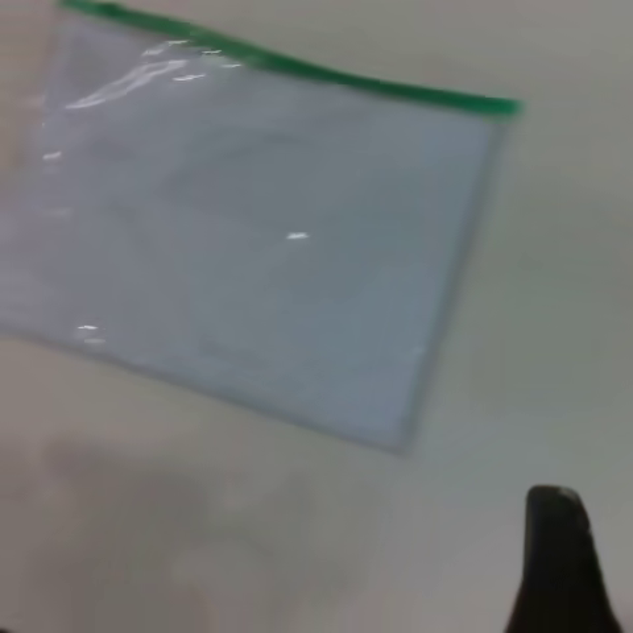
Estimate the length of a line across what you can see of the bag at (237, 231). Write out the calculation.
True size ≈ 23.0 cm
Opposite edges: (193, 388), (288, 56)
Size in the image = √((288 − 193)² + (388 − 56)²) = 345 px
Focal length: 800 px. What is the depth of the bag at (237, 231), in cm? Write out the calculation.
Distance = focal length × true size / size in the image = 800 × 23.0 / 345 = 53.3 cm
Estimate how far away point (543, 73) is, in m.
0.524
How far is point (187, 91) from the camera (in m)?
0.555
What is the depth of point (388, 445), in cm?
45.2
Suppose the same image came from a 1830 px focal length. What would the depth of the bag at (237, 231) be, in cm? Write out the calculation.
Distance = focal length × true size / size in the image = 1830 × 23.0 / 345 = 122.0 cm
